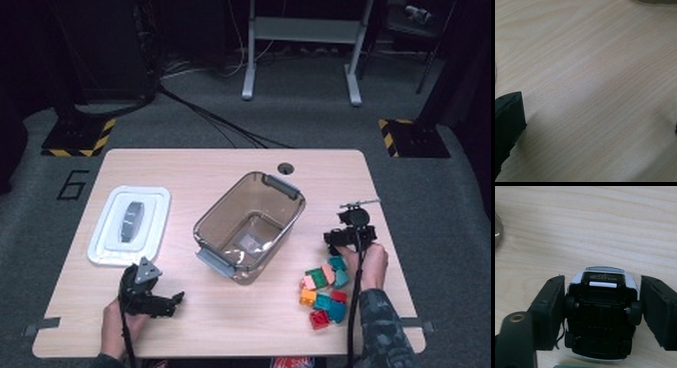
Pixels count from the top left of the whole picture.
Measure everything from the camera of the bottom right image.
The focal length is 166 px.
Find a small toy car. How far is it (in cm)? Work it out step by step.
Location: (600, 311)
Edge pixels: (565, 313), (641, 313)
Apparent size = 641 - 565 = 76 px
Physical size ≈ 3.9 cm
Distance from the camera = focal length * physical size / apparent size = 166 * 3.9 / 76 = 8.5 cm
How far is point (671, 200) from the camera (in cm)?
15.6
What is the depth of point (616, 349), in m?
0.091
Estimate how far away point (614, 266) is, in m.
0.143
